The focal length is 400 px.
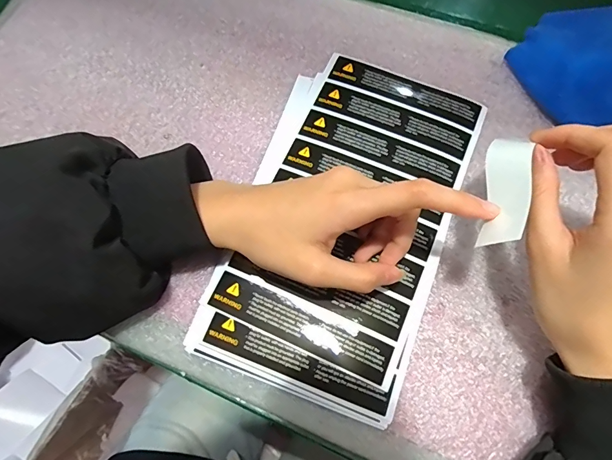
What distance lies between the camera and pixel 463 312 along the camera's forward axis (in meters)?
0.255

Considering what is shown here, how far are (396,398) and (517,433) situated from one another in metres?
0.073

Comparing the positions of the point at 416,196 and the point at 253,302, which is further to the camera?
the point at 253,302

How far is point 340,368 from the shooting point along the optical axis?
24.2 centimetres

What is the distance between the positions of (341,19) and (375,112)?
9.6cm

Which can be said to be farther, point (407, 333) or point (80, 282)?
point (407, 333)

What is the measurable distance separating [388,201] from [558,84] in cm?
20.0

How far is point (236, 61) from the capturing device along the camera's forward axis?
12.92 inches

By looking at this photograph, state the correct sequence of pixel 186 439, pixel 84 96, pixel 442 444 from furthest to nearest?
pixel 186 439
pixel 84 96
pixel 442 444

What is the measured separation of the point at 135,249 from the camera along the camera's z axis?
0.226 meters

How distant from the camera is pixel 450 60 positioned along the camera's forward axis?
1.043 feet

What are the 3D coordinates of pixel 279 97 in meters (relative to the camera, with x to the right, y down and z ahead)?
(-0.021, -0.108, 0.321)

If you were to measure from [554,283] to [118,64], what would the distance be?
13.87 inches

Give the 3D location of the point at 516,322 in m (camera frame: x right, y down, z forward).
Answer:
(0.135, 0.059, 0.253)

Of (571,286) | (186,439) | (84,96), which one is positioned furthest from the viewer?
(186,439)

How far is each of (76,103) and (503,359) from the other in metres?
0.367

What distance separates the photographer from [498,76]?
315 millimetres

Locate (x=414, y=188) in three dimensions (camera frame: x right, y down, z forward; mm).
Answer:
(55, -21, 199)

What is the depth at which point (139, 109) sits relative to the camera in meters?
0.320

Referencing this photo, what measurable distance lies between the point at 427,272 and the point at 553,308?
77 mm

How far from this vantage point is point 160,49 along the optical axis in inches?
13.16

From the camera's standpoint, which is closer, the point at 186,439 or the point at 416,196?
the point at 416,196

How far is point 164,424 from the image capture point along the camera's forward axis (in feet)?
1.490
